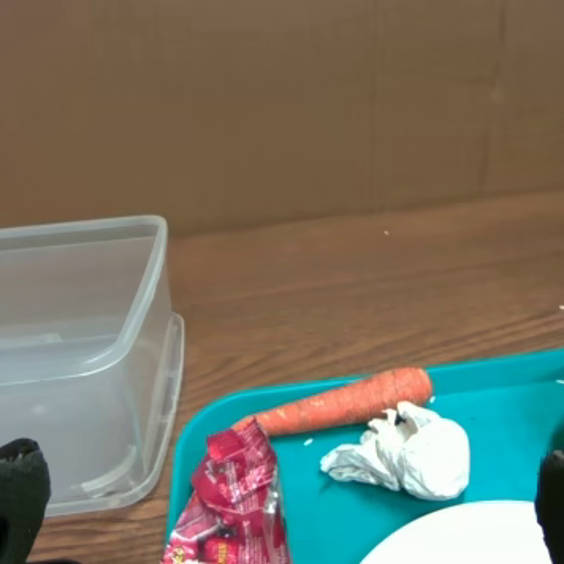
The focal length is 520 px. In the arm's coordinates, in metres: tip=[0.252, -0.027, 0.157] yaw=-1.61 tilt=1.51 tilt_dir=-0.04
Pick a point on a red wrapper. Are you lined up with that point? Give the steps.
Red wrapper: at (227, 537)
Spot straight below the gripper: below the picture
Error right in the picture ≈ -0.038 m
Error up in the picture ≈ 0.088 m
Picture right, in the arm's axes = (cos(yaw), sin(yaw)) = (cos(-1.61), sin(-1.61)) = (-0.039, -0.999)
Picture up, in the arm's axes = (-sin(yaw), cos(yaw)) = (0.999, -0.039)
Move = error right × picture right + error up × picture up = -0.038 × (-0.039, -0.999) + 0.088 × (0.999, -0.039) = (0.089, 0.035) m
New position = tip + move = (0.252, -0.027) + (0.089, 0.035) = (0.341, 0.008) m
Distance to move = √(0.089² + 0.035²) = 0.096 m
Lined up (within 0.02 m)? 0.096 ≥ 0.02, so no
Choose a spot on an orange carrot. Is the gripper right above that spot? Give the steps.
Orange carrot: at (354, 403)
Spot straight below the gripper: below the picture
Error right in the picture ≈ 0.030 m
Error up in the picture ≈ 0.174 m
Picture right, in the arm's axes = (cos(yaw), sin(yaw)) = (cos(-1.61), sin(-1.61)) = (-0.039, -0.999)
Picture up, in the arm's axes = (-sin(yaw), cos(yaw)) = (0.999, -0.039)
Move = error right × picture right + error up × picture up = 0.030 × (-0.039, -0.999) + 0.174 × (0.999, -0.039) = (0.173, -0.037) m
New position = tip + move = (0.252, -0.027) + (0.173, -0.037) = (0.425, -0.064) m
Distance to move = √(0.173² + (-0.037)²) = 0.177 m
Lined up (within 0.02 m)? 0.177 ≥ 0.02, so no
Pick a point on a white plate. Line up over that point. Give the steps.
White plate: at (480, 536)
Spot straight below the gripper: below the picture
Error right in the picture ≈ 0.082 m
Error up in the picture ≈ 0.086 m
Picture right, in the arm's axes = (cos(yaw), sin(yaw)) = (cos(-1.61), sin(-1.61)) = (-0.039, -0.999)
Picture up, in the arm's axes = (-sin(yaw), cos(yaw)) = (0.999, -0.039)
Move = error right × picture right + error up × picture up = 0.082 × (-0.039, -0.999) + 0.086 × (0.999, -0.039) = (0.083, -0.085) m
New position = tip + move = (0.252, -0.027) + (0.083, -0.085) = (0.335, -0.112) m
Distance to move = √(0.083² + (-0.085)²) = 0.119 m
Lined up before moving (within 0.02 m)? 0.119 ≥ 0.02, so no
